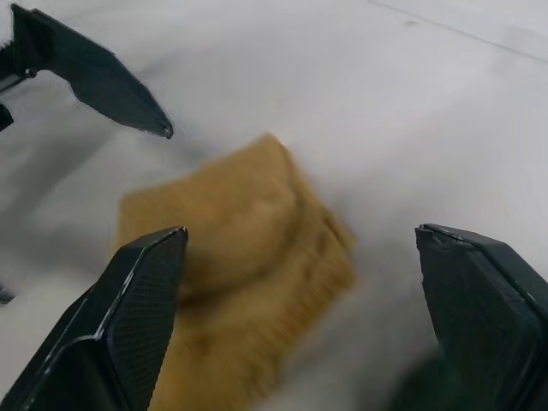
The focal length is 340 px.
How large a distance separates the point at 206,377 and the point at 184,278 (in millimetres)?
29

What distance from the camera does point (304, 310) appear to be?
0.11m

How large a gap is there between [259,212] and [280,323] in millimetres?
37

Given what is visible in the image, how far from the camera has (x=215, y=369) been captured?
0.10m

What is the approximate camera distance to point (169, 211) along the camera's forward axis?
4.93 inches

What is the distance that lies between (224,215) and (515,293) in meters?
0.09

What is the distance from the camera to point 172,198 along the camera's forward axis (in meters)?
0.13

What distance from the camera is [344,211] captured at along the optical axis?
143 millimetres

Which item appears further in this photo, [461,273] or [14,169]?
[14,169]

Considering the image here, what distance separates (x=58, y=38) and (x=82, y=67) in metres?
0.01

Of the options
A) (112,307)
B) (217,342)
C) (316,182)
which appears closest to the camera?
(112,307)

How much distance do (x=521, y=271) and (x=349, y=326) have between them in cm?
6.1

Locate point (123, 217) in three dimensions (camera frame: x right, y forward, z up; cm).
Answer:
(-5.6, 13.0, -0.5)

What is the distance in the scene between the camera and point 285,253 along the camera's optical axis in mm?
113

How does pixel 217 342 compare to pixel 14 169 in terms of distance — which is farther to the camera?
pixel 14 169

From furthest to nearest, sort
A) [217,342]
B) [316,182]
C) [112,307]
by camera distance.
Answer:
[316,182] > [217,342] > [112,307]

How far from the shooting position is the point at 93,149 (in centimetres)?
18.4

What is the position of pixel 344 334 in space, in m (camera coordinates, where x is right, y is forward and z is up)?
(0.026, 0.113, -0.044)

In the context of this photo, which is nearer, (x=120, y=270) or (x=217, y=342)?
(x=120, y=270)

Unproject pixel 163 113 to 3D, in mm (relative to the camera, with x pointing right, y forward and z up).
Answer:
(-41, 132, 36)

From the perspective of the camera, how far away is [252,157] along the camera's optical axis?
5.49 inches

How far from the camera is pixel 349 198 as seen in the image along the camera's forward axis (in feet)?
0.49

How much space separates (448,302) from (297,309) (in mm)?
46
